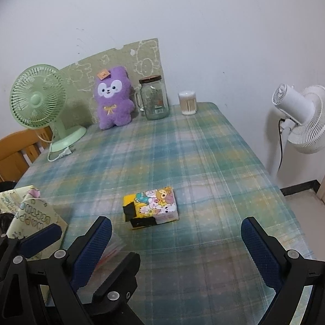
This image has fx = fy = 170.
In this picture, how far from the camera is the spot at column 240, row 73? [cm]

The depth is 54.4 cm.

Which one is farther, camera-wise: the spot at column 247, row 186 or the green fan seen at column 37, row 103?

The green fan seen at column 37, row 103, it's more distant.

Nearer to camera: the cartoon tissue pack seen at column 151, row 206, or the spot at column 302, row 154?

It's the cartoon tissue pack seen at column 151, row 206.

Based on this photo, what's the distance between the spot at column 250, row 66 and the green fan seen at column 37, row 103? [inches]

Somewhere around 30.0 in.

